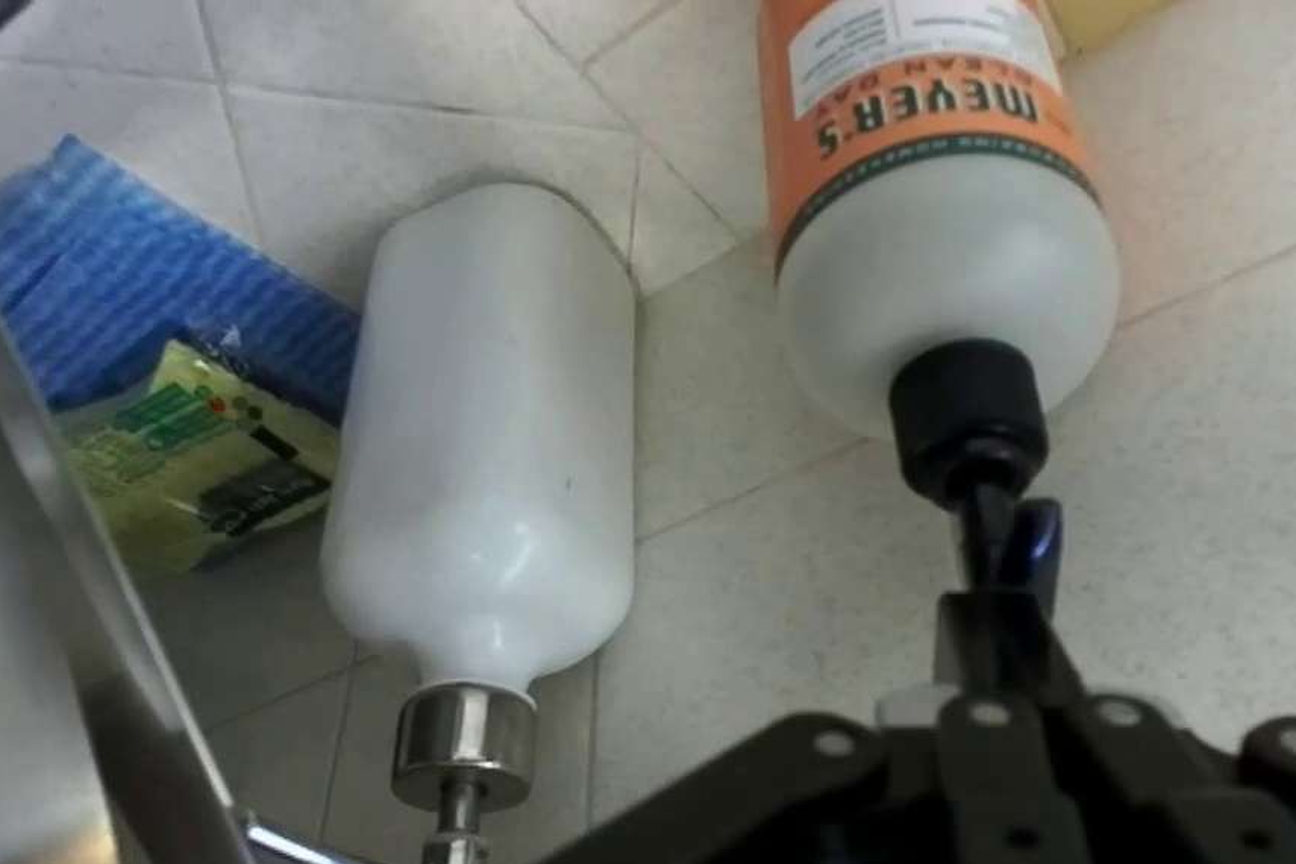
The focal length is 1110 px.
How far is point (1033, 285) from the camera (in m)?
0.199
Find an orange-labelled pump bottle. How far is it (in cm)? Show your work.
Pixel: (948, 229)
Opposite edges: (770, 224), (1098, 203)
Size in pixels = sqrt((1098 - 770)**2 + (224 - 203)**2) = 329 px
Physical size ~ 6.3 cm
Depth = focal length * physical size / size in pixels = 1110 * 6.3 / 329 = 21.3 cm
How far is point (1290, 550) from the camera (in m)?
0.206
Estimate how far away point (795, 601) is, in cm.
27.1
